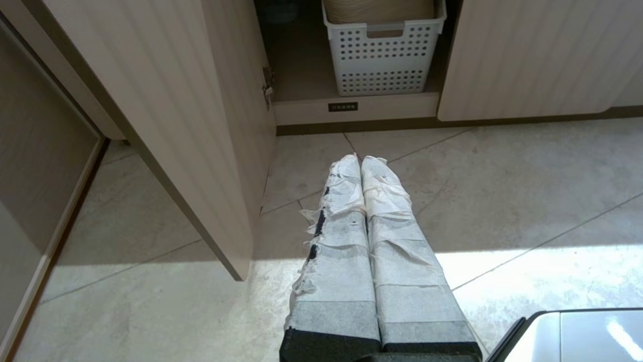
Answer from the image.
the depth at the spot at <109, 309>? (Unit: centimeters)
Roughly 75.4 centimeters.
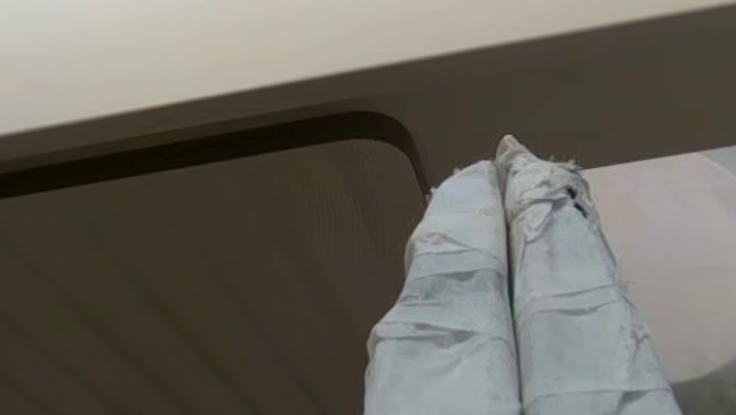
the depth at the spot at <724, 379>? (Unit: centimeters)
Roughly 65.9 centimeters.
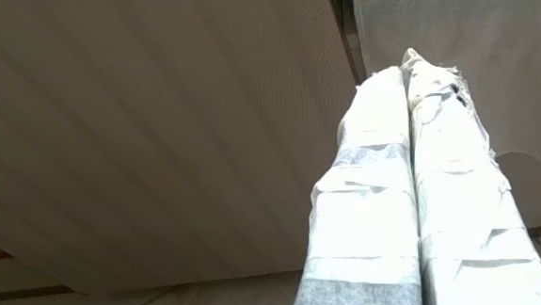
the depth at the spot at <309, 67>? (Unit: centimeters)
Roughly 39.0 centimeters.
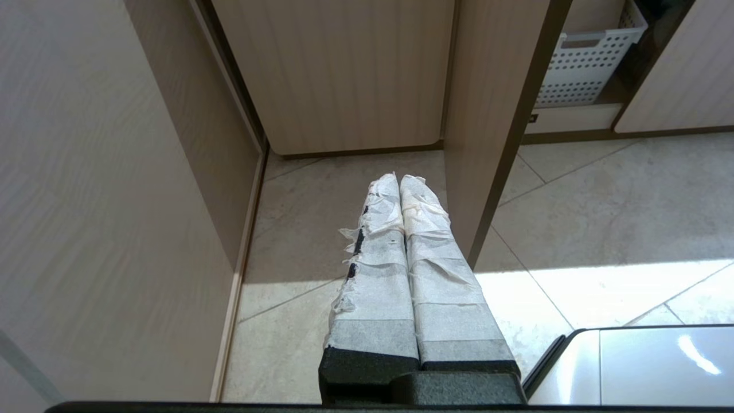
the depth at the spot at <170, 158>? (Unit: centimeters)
Roughly 55.8 centimeters.
